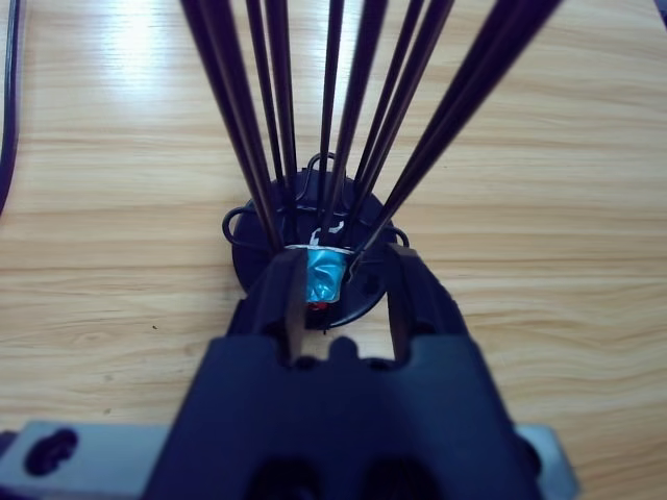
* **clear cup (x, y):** not in the image
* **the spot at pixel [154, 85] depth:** 229 mm
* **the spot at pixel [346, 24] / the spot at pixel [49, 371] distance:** 329 mm
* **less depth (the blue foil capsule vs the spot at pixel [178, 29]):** the blue foil capsule
